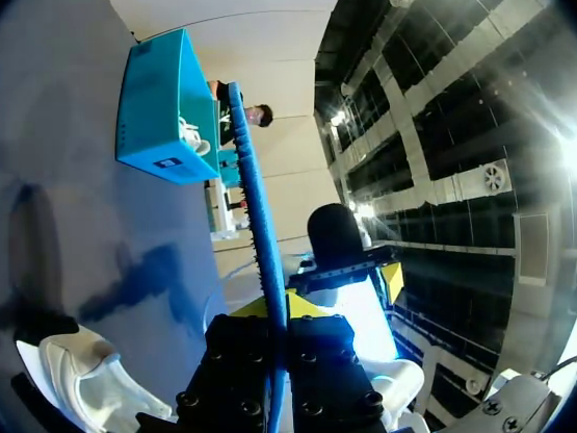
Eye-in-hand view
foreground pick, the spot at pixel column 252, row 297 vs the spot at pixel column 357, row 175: the spot at pixel column 252, row 297
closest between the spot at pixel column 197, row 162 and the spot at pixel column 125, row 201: the spot at pixel column 125, row 201
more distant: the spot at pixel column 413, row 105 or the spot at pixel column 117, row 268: the spot at pixel column 413, row 105
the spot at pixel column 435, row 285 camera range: 3.96 m
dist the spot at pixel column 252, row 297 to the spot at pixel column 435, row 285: 4.18 m
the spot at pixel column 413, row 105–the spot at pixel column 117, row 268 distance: 4.86 m
